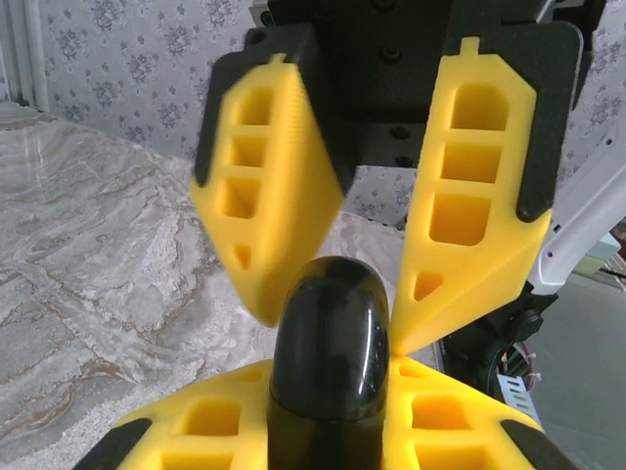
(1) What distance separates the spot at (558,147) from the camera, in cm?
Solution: 7.2 cm
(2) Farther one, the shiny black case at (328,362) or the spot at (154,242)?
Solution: The spot at (154,242)
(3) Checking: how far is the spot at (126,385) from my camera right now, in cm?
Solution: 34.2 cm
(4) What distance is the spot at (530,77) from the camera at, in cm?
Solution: 7.7 cm
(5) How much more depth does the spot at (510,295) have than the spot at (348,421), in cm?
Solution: 2.8 cm
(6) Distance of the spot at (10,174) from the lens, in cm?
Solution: 49.4 cm
